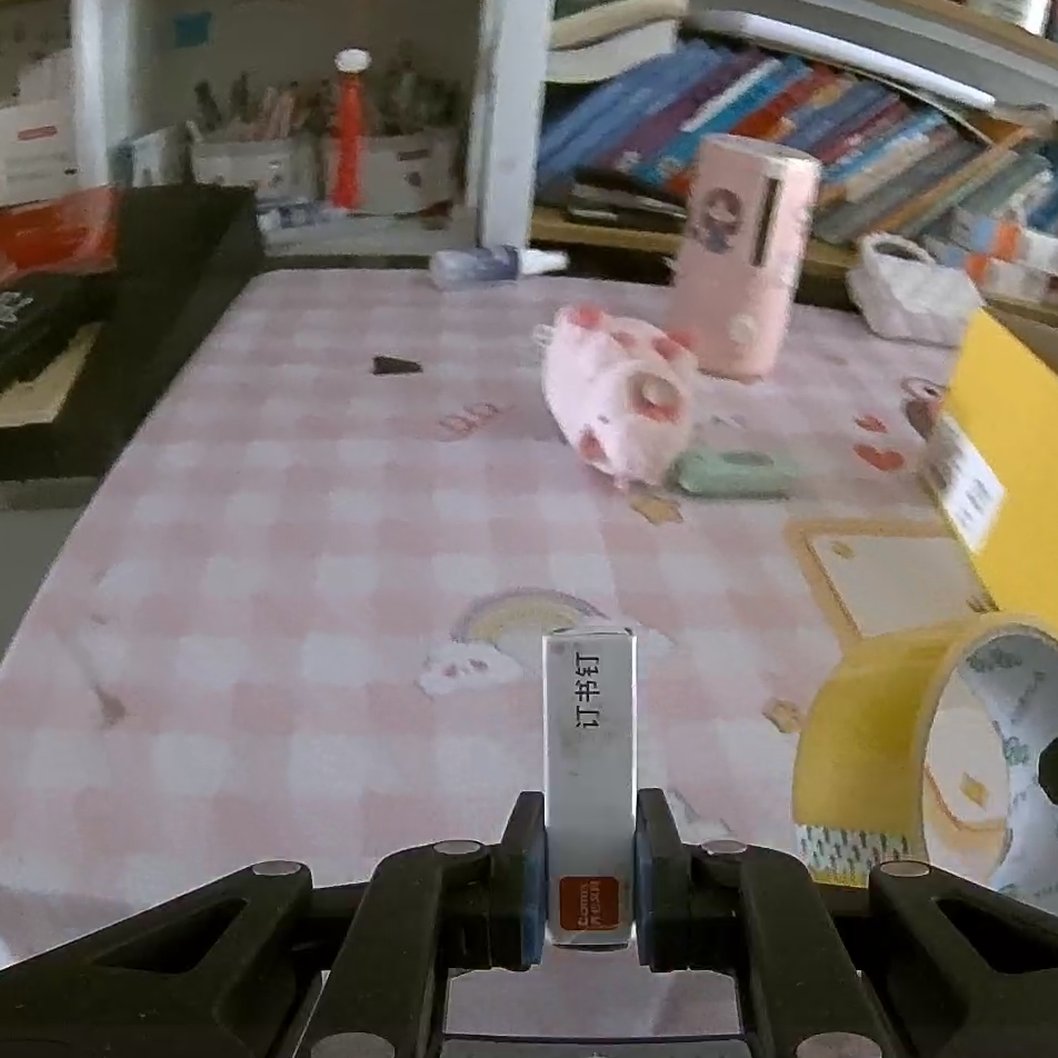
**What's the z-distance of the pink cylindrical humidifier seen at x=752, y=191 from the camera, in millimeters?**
478 millimeters or so.

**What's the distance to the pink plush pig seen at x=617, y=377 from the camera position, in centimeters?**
About 39.9 centimeters from the camera.

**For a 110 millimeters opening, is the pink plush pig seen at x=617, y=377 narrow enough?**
yep

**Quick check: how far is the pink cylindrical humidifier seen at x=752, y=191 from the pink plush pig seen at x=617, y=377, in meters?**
Close to 0.194 meters.

